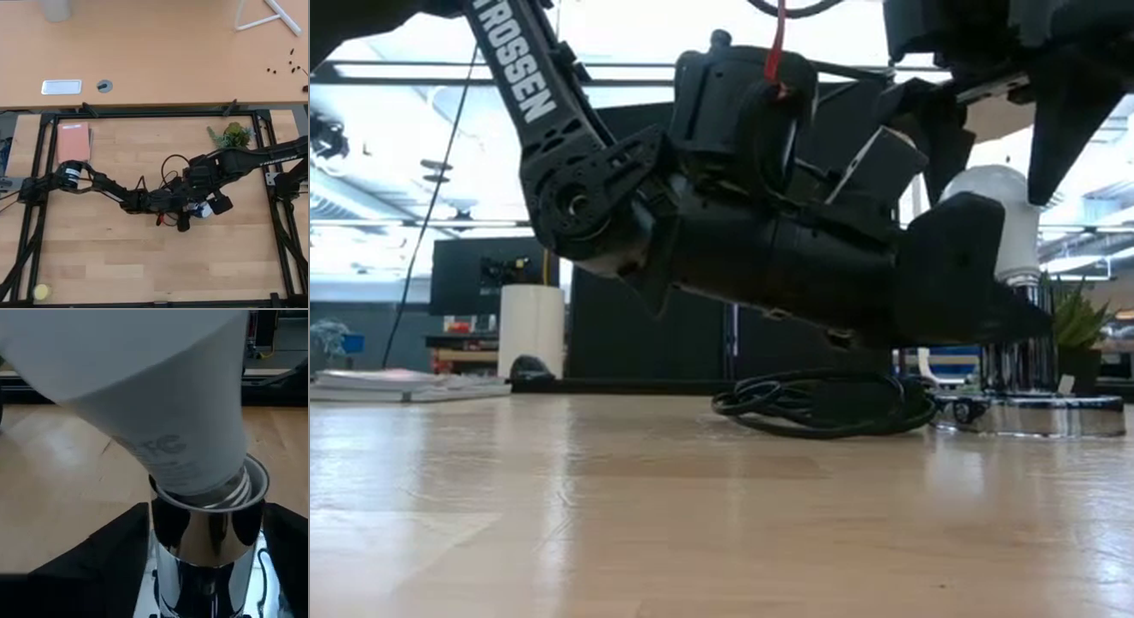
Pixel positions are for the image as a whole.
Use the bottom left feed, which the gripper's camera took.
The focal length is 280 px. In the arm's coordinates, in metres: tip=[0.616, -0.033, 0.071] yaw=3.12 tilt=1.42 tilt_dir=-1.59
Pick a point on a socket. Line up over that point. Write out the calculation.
Socket: pixel (205, 534)
Going straight down, the gripper lands at: (201, 603)
Offset right in the image: about -0.002 m
Offset up in the image: about -0.021 m (as if seen from straight overhead; perspective puts the point's pixel above the landing spot)
Image right, in the arm's axes = (cos(yaw), sin(yaw)) = (cos(3.12), sin(3.12)) = (-1.000, 0.022)
Image up, in the arm's axes = (-sin(yaw), cos(yaw)) = (-0.022, -1.000)
Move = offset right * image right + offset up * image up = -0.002 * (-1.000, 0.022) + (-0.021) * (-0.022, -1.000) = (0.002, 0.021) m
New position = tip + move = (0.616, -0.033) + (0.002, 0.021) = (0.618, -0.012) m
Length of the move = sqrt(0.002^2 + 0.021^2) = 0.021 m
Already lined up (within 0.02 m)? 0.021 >= 0.02, so no
